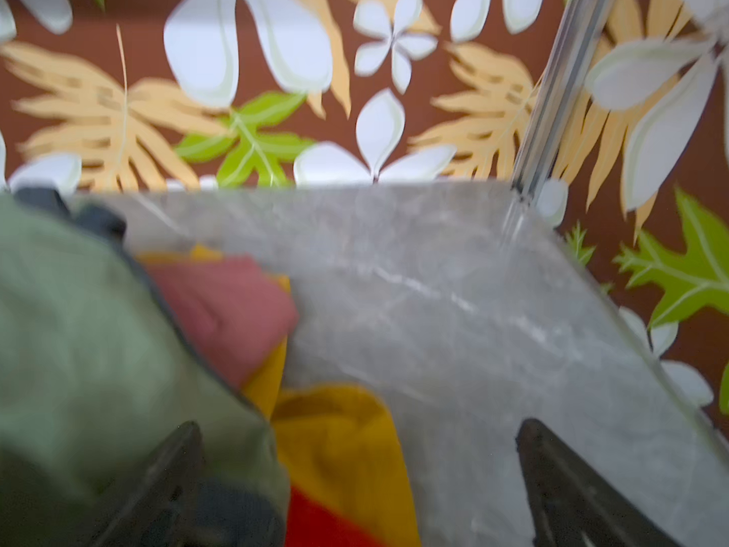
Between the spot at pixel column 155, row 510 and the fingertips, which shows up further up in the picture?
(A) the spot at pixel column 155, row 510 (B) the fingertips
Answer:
B
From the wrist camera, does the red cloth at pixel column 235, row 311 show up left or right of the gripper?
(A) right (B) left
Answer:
B
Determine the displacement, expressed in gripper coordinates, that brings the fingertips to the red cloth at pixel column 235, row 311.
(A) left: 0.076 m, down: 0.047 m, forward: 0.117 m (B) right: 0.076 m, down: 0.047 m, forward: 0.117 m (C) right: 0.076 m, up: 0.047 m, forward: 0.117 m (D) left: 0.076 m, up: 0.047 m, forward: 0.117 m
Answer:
A
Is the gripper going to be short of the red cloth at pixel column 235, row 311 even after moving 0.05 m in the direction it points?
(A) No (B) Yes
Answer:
B
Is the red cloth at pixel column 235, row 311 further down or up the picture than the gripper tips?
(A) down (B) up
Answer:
B
